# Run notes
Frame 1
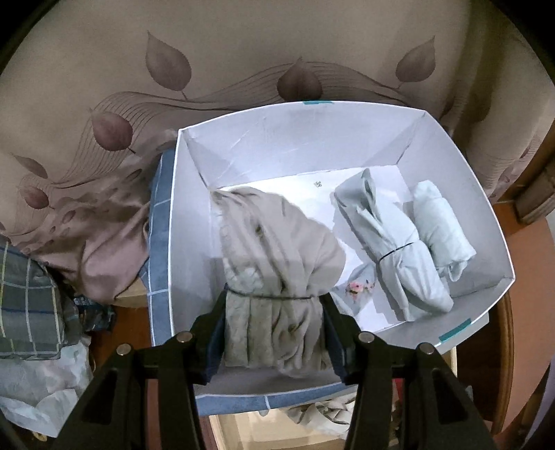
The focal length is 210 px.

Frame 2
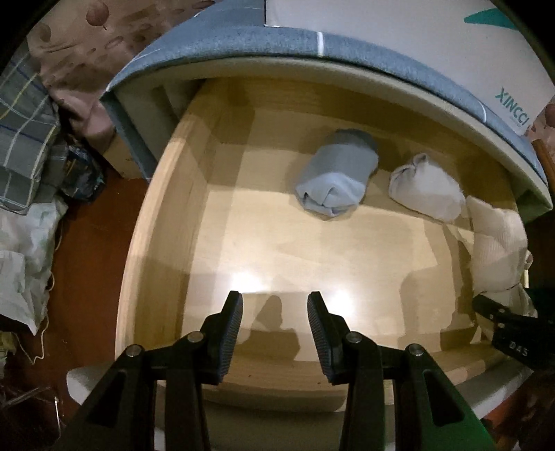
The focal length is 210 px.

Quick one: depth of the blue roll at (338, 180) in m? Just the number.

0.165

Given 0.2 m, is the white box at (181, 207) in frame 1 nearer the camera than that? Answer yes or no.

yes

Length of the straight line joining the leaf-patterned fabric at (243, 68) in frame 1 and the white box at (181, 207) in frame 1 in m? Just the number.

0.177

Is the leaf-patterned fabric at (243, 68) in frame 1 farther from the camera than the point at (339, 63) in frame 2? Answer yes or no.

yes

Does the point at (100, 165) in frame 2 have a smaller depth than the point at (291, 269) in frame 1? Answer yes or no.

no

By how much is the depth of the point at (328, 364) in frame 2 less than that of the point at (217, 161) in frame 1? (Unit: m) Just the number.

0.164

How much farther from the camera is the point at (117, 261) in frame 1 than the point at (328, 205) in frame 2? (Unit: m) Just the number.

0.272

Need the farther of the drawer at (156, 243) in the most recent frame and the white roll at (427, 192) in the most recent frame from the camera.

white roll

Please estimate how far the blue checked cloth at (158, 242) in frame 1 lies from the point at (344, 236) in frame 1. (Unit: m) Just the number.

0.244

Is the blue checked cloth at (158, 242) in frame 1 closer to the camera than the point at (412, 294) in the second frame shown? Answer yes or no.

no

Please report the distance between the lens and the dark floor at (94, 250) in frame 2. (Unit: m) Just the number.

0.508

